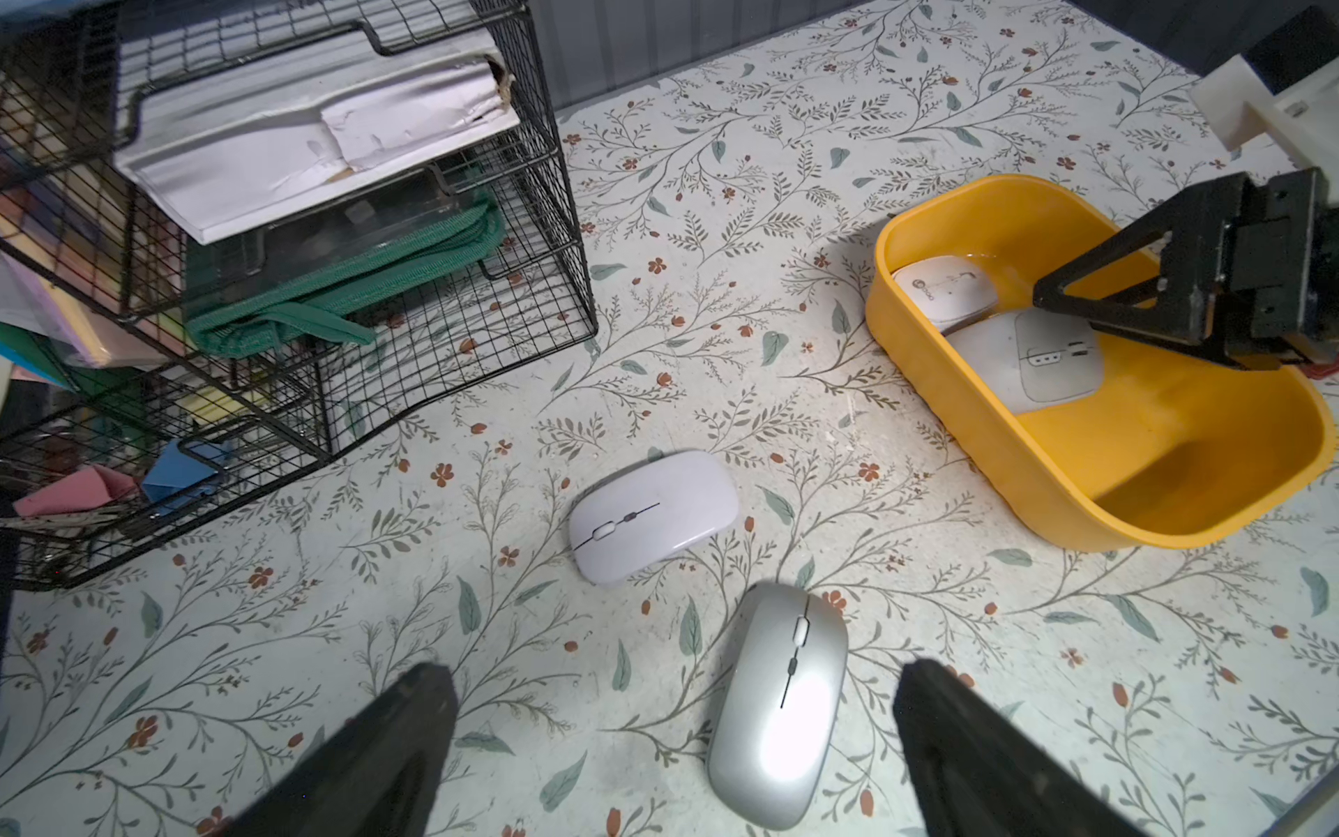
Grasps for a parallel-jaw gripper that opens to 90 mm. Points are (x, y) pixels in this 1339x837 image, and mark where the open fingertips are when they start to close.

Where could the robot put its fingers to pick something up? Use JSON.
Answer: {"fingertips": [[633, 464], [679, 577]]}

